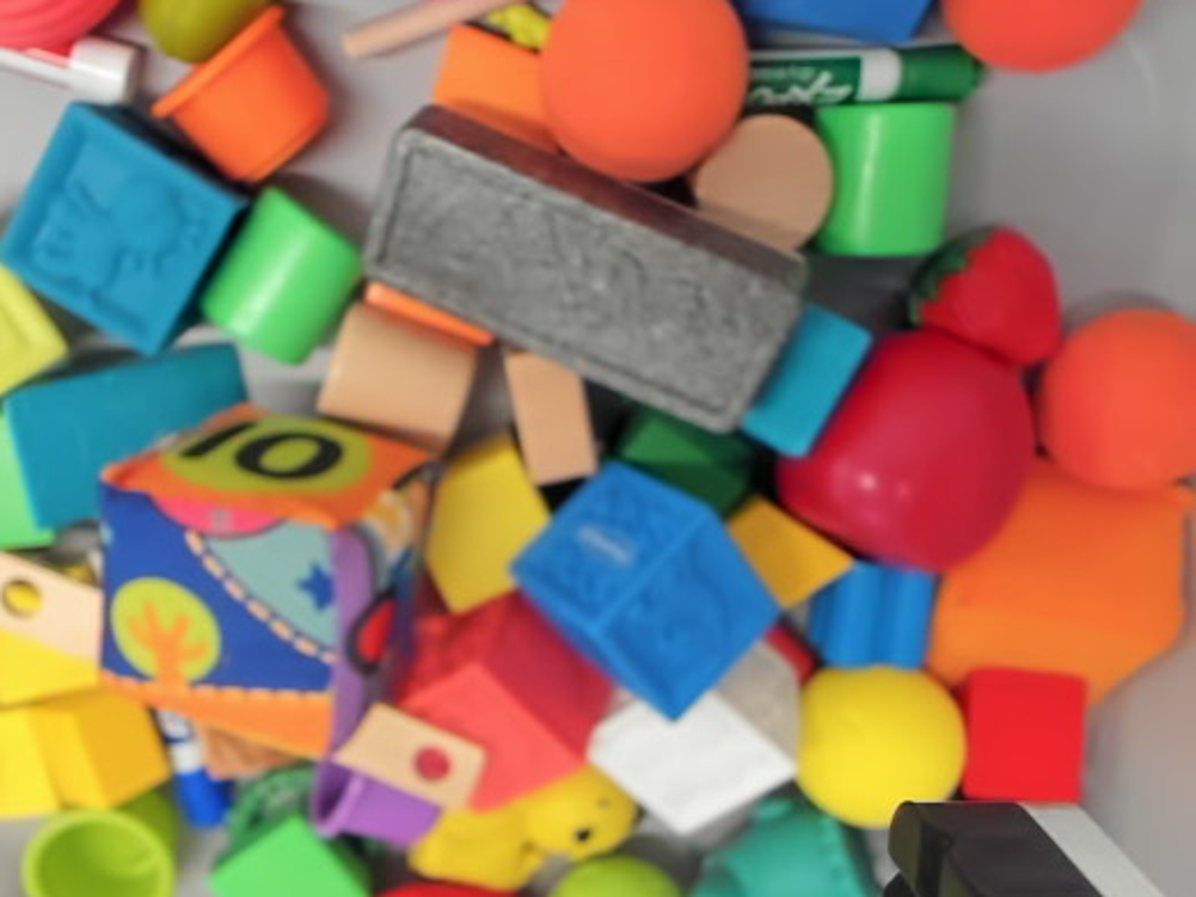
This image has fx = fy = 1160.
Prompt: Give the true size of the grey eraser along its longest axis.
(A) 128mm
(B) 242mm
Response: (A)

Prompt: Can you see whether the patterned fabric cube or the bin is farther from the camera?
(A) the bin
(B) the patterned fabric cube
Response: (A)

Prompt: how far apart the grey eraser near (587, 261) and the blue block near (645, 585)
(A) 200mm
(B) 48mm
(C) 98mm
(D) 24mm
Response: (C)

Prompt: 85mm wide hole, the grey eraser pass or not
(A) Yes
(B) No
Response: (A)

